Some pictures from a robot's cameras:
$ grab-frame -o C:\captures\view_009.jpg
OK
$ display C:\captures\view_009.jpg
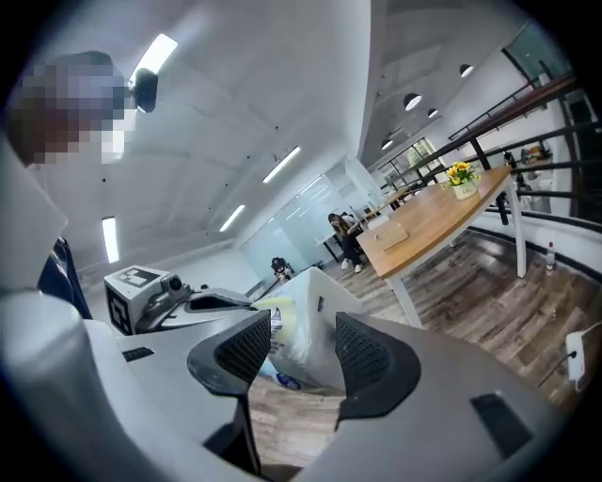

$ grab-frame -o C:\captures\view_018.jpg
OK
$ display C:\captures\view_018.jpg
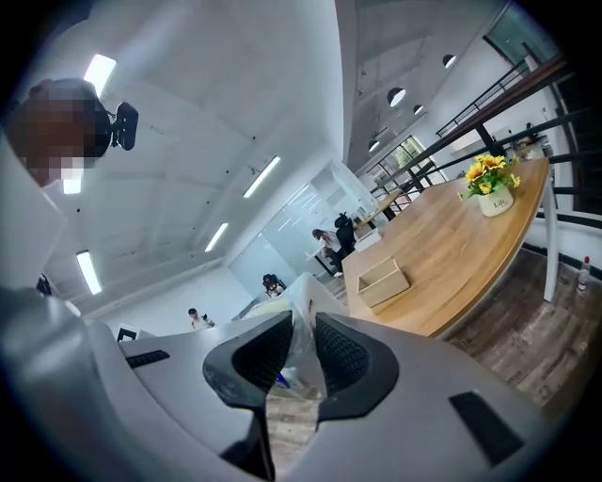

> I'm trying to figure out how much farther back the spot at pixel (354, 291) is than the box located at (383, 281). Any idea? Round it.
The spot at pixel (354, 291) is 0.2 m farther back.
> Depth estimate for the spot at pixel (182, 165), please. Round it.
The spot at pixel (182, 165) sits about 2.1 m away.
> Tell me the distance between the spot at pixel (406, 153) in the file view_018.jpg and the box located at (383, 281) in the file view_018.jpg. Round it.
Approximately 7.1 m.
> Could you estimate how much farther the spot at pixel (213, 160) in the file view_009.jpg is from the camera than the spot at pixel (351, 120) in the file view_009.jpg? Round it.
The spot at pixel (213, 160) in the file view_009.jpg is farther by 0.4 m.
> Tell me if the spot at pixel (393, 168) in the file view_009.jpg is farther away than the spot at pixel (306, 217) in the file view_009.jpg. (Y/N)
Y
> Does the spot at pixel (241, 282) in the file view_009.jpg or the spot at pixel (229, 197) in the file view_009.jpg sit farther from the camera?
The spot at pixel (241, 282) in the file view_009.jpg is the more distant one.
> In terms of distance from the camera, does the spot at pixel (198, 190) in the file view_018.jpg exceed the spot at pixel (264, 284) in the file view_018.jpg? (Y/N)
N
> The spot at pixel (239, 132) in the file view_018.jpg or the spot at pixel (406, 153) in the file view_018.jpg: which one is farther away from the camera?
Probably the spot at pixel (406, 153) in the file view_018.jpg.
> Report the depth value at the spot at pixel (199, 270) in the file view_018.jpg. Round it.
About 4.1 m from the camera.
